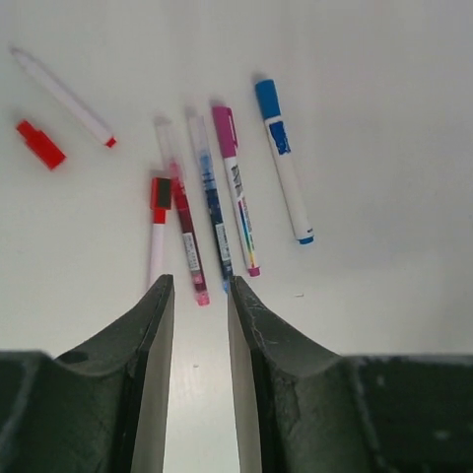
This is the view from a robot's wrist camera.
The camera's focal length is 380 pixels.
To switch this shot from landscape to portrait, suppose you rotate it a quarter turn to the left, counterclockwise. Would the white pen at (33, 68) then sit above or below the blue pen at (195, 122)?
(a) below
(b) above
a
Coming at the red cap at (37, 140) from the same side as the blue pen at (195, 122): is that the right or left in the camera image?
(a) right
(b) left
a
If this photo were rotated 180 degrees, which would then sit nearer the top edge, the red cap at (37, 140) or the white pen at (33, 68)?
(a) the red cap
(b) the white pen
a
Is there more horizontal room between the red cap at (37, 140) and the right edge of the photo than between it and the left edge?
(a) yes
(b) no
a
